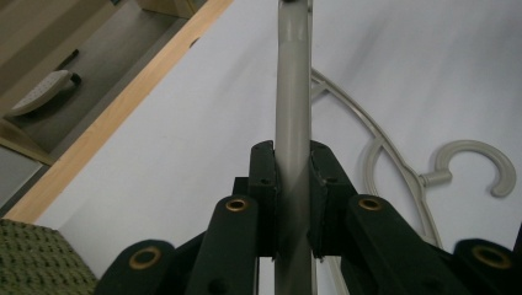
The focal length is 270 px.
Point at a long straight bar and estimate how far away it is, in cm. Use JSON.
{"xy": [294, 261], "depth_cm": 8.7}
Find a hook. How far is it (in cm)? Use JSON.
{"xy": [440, 176], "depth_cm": 25.4}
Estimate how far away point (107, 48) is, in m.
1.749
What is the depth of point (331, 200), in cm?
7.9
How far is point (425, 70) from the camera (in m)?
0.326
